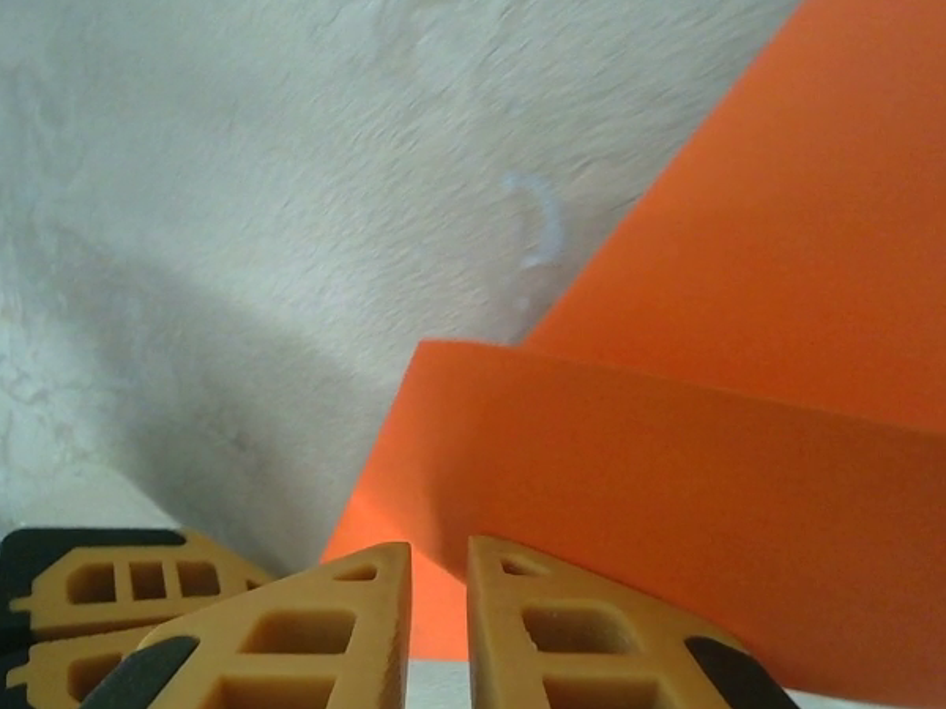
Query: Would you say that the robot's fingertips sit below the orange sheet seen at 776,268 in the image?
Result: Yes.
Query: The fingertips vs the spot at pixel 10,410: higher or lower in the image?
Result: The fingertips are lower in the image.
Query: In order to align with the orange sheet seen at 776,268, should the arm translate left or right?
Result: Easy: right.
